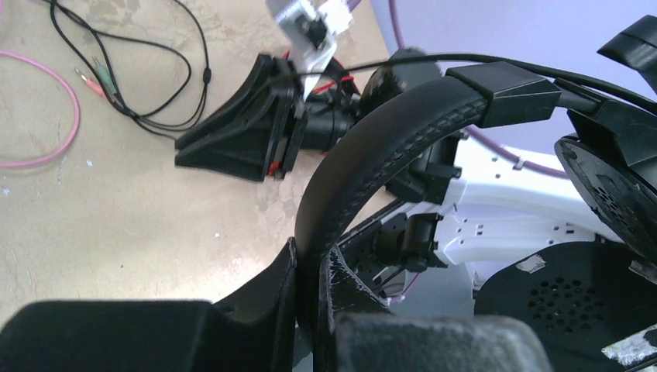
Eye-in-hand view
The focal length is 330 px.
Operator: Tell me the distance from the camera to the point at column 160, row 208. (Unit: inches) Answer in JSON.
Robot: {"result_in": 15.9}
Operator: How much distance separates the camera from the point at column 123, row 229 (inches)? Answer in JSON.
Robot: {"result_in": 14.7}
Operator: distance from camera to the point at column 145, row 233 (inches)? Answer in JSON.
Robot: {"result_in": 15.3}
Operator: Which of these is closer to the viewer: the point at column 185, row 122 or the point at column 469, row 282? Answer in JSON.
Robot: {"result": "point at column 185, row 122"}
